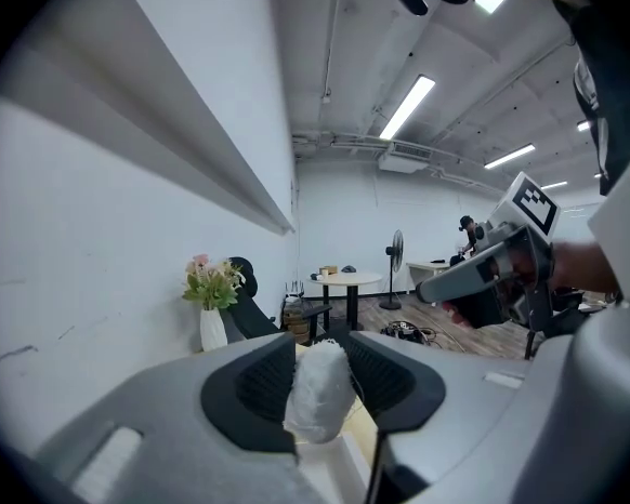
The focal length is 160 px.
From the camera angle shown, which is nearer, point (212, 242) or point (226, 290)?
point (226, 290)

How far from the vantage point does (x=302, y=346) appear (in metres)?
0.53

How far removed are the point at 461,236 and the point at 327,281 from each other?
15.874ft

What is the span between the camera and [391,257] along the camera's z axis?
314.8 centimetres

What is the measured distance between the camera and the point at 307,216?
3806 mm

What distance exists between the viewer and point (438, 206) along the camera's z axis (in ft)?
12.84

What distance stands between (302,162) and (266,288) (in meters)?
3.43

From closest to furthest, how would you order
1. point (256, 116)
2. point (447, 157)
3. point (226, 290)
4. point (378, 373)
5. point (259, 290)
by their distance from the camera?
point (378, 373) < point (226, 290) < point (256, 116) < point (259, 290) < point (447, 157)

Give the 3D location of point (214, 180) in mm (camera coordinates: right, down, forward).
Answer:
(-472, -338, 667)

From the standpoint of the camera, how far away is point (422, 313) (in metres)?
2.61

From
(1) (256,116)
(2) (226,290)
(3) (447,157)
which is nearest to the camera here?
(2) (226,290)

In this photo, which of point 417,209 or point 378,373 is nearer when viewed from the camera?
point 378,373

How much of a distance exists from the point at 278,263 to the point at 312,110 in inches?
97.31

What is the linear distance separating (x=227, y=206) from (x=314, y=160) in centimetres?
365.4

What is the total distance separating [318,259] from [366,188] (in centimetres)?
215.7

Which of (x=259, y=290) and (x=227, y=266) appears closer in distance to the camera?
(x=227, y=266)

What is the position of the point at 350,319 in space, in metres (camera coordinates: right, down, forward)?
(0.525, 1.023, 2.313)

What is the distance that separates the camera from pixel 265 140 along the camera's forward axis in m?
0.93

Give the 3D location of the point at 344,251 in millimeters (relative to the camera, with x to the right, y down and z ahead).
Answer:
(706, -14, 3818)

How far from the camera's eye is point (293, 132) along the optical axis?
2.63 m

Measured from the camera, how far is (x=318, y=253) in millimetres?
3794

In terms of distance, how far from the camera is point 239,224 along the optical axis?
3.268 ft

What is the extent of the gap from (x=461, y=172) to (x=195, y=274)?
5.97m
